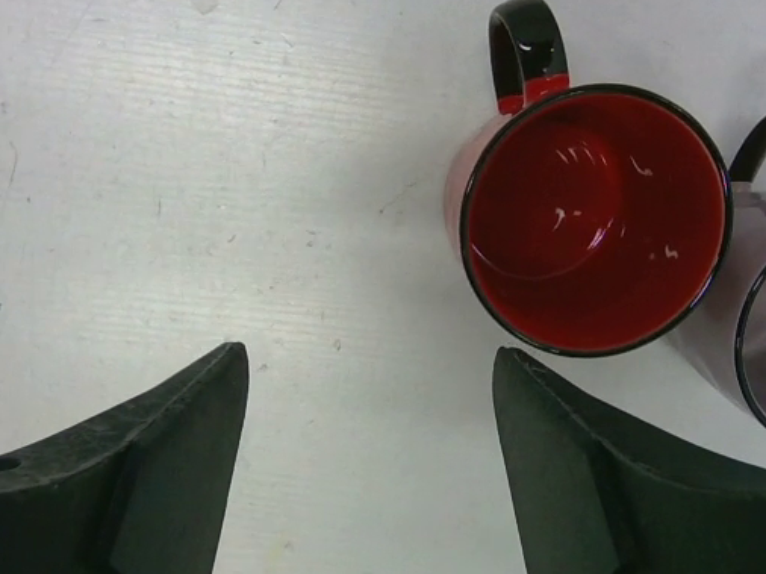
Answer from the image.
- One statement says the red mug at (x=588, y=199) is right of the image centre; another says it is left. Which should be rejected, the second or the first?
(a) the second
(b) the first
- a
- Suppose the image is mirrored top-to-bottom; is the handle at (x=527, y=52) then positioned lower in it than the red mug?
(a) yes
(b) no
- a
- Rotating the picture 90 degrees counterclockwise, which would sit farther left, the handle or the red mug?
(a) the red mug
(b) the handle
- b
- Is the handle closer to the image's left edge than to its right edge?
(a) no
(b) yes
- a
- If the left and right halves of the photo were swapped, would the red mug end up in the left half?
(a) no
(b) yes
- b
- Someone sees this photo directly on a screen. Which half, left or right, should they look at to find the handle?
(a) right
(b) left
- a
